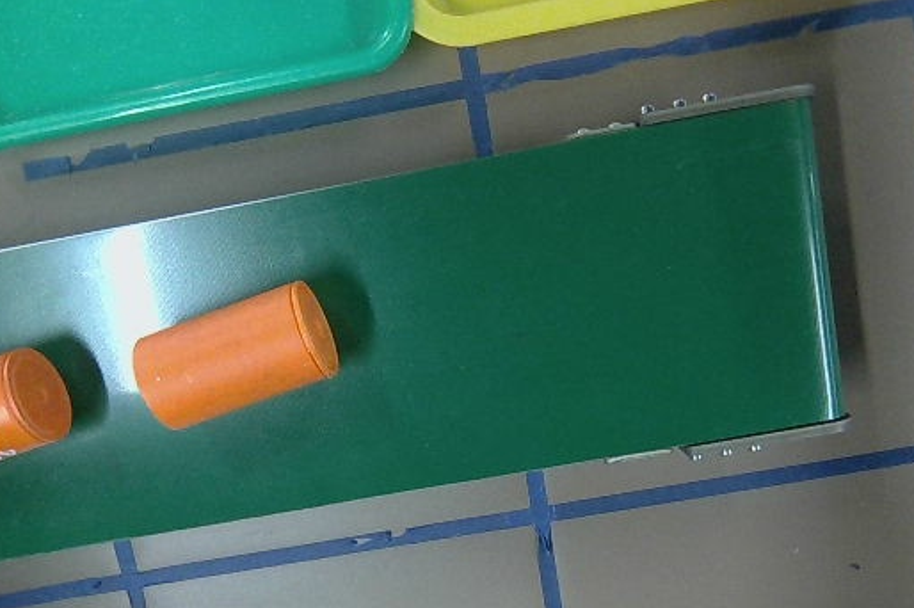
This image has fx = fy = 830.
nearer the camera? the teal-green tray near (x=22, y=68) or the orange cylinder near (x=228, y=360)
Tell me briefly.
It looks like the orange cylinder is nearer.
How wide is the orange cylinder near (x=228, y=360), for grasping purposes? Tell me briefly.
Probably around 1.7 inches.
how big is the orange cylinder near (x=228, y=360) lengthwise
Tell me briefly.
3.5 inches end to end.
